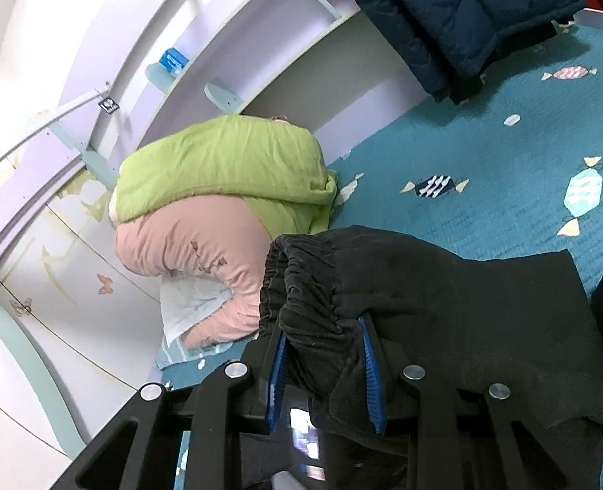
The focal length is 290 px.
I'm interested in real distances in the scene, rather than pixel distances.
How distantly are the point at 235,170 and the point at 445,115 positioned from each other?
61.1 cm

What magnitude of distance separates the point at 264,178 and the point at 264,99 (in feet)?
1.520

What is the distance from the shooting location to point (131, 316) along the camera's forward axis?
104.5cm

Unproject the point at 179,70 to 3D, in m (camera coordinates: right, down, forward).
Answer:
(-0.440, -0.612, 0.804)

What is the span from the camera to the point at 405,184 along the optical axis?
0.661m

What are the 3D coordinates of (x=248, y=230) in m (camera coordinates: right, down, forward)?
(-0.121, -0.032, 0.644)

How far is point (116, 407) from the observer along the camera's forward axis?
795 millimetres

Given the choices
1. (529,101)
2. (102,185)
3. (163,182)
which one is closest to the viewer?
(529,101)

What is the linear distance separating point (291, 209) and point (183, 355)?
27.34 inches

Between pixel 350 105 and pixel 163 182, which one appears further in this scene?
pixel 350 105

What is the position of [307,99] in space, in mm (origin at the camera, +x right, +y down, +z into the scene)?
(14, -522, 933)

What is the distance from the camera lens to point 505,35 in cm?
41.8

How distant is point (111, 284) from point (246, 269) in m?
0.826

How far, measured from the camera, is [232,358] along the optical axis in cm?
74.7

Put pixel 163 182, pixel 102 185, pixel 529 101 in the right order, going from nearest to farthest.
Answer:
pixel 529 101 < pixel 163 182 < pixel 102 185

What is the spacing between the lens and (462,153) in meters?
0.557

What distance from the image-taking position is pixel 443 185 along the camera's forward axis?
0.549 m

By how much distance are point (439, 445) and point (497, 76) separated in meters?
0.965

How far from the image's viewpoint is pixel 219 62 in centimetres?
81.9

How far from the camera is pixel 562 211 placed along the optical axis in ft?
0.982

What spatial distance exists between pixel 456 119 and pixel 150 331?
1.373 meters

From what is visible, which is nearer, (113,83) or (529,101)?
(529,101)
